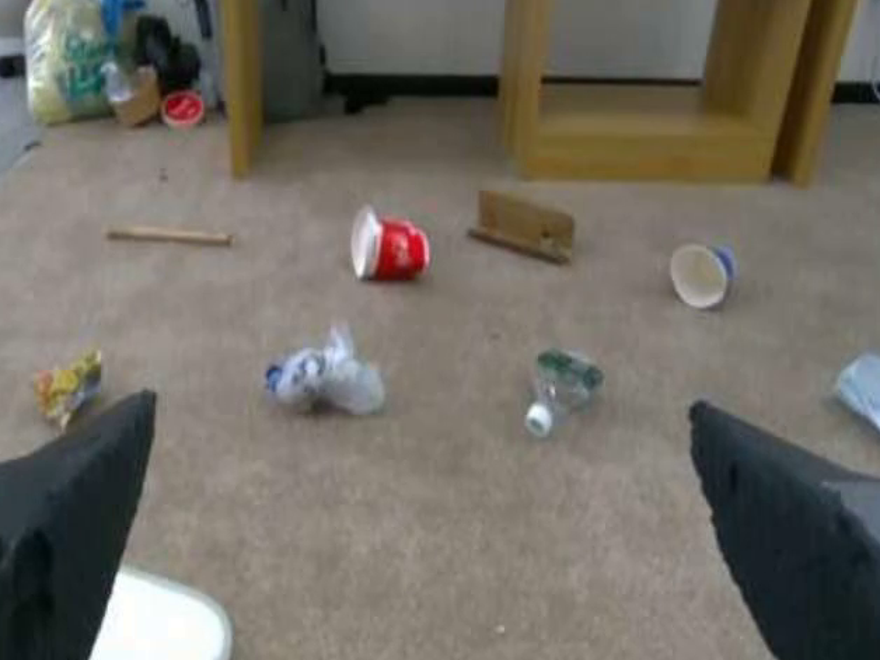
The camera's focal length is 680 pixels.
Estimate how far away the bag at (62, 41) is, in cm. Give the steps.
Real size ≈ 23.4 cm
Edges: (26, 44), (110, 39)
Size in pixels = √((110 − 26)² + (44 − 39)²) = 84 px
Distance = focal length × real size ÷ size in pixels = 680 × 23.4 ÷ 84 = 189.4 cm
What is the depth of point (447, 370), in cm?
100.2
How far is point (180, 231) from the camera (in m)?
1.31
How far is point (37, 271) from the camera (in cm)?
122.1
